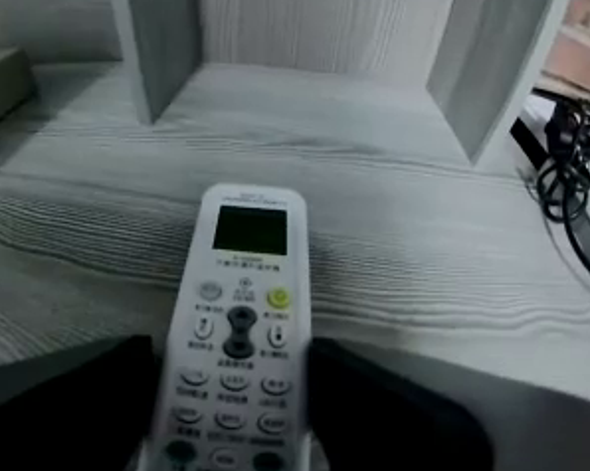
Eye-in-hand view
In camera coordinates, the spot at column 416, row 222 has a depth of 17.3 cm.
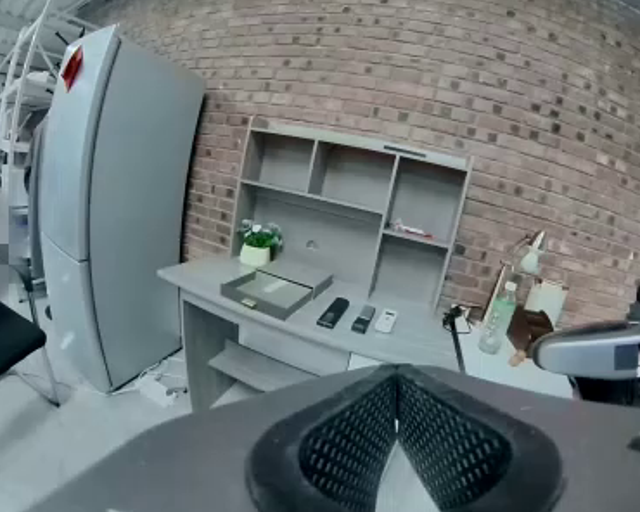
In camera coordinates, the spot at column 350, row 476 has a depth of 7.1 cm.
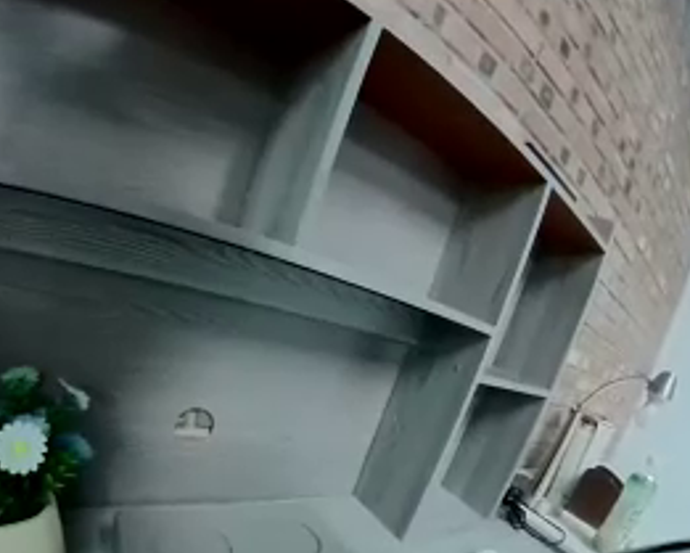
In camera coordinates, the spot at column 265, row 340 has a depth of 47.6 cm.
